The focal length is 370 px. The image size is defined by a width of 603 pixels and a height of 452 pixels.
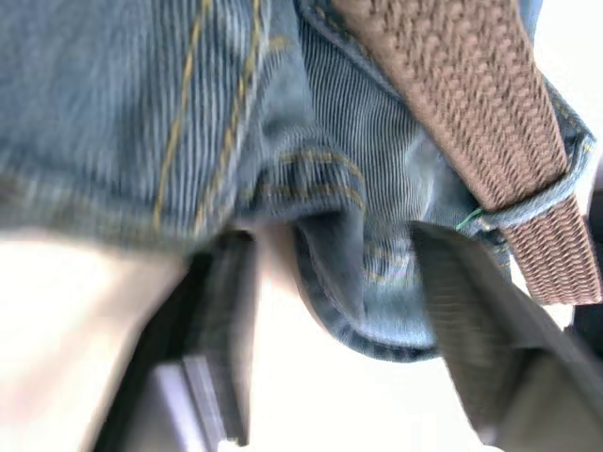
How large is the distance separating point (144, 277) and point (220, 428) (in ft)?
0.12

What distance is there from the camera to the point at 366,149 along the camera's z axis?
0.12 m

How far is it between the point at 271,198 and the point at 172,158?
2.4 centimetres

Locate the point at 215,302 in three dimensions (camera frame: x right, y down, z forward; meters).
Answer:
(-0.015, 0.015, 0.064)

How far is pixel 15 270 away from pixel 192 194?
3.9cm

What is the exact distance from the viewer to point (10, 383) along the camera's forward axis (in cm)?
7.2

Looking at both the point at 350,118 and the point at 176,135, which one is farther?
the point at 350,118

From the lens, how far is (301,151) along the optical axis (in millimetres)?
84

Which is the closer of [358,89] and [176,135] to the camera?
[176,135]

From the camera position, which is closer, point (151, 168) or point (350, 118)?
point (151, 168)

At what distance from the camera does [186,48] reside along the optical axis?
0.06m

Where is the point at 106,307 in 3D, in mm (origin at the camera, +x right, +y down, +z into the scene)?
(-42, 20, 80)

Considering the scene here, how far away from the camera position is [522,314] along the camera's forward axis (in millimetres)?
64

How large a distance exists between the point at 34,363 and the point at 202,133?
6.0 cm

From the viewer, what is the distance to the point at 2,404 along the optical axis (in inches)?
2.74

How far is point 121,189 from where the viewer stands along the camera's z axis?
2.63 inches

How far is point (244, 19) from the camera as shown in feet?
0.22

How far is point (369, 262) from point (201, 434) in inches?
3.10

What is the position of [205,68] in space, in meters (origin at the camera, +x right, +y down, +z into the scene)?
(-0.017, -0.027, 0.065)

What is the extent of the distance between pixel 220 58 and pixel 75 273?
0.05m

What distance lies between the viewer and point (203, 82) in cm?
6.5
